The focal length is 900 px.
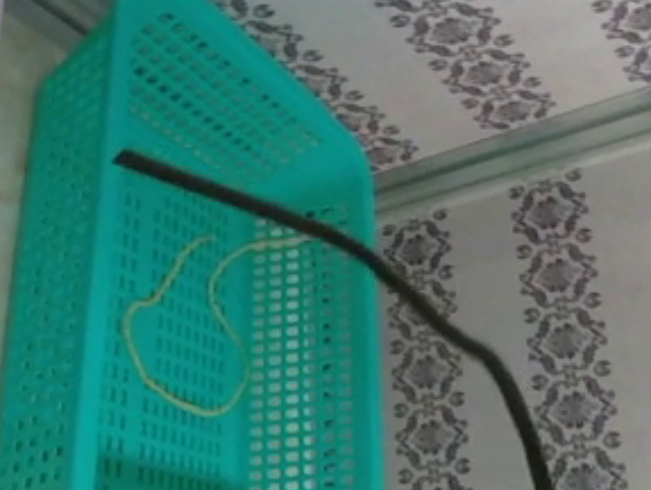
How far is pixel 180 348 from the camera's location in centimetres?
62.8

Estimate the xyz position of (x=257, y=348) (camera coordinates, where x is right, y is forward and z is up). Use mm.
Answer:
(-49, 680, -78)

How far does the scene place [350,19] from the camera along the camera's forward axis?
667 millimetres

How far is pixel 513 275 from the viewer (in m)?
0.77

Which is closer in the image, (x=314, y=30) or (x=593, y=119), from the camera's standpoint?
(x=314, y=30)

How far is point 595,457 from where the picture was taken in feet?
2.21

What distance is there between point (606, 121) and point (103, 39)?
421mm

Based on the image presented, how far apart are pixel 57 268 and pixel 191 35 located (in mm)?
183

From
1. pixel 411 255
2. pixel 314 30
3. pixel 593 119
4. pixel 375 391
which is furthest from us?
pixel 411 255

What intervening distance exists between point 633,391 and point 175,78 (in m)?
0.41

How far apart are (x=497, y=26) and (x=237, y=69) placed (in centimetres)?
19.6

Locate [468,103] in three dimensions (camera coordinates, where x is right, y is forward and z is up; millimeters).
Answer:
(121, 754, 118)

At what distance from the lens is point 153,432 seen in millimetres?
584

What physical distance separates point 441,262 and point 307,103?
232 millimetres

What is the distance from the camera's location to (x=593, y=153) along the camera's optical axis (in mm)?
760

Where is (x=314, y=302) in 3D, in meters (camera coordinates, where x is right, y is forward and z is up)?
(-0.007, 0.678, -0.044)

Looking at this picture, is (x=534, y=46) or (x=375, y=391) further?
(x=534, y=46)

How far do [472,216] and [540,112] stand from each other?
115mm

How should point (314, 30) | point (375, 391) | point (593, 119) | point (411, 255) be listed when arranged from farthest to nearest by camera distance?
1. point (411, 255)
2. point (593, 119)
3. point (314, 30)
4. point (375, 391)

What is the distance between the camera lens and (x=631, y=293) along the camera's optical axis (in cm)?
70.5

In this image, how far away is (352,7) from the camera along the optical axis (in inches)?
25.74

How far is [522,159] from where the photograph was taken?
0.78m

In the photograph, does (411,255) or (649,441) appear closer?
(649,441)
